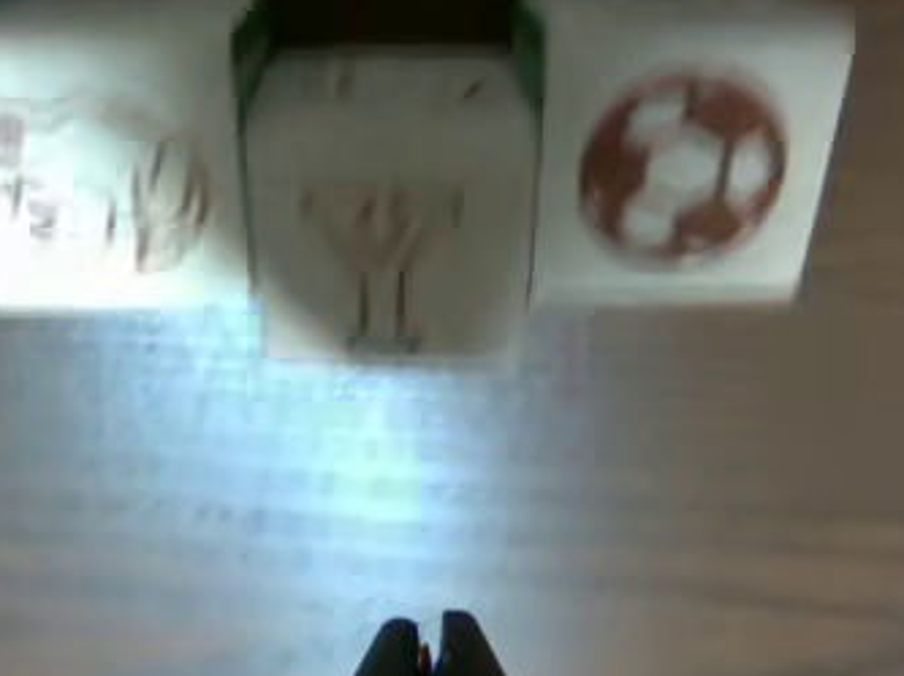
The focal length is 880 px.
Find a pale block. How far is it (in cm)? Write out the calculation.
Pixel: (696, 85)
Edge pixels: (544, 142), (832, 142)
Size in the image = 832 − 544 = 288 px
Actual size ≈ 2.9 cm
Depth = focal length × actual size ÷ size in the image = 880 × 2.9 ÷ 288 = 8.9 cm
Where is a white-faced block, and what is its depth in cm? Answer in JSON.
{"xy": [85, 71], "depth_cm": 8.4}
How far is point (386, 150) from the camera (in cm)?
8.8
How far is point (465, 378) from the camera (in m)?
0.14
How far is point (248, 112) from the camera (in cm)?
8.9
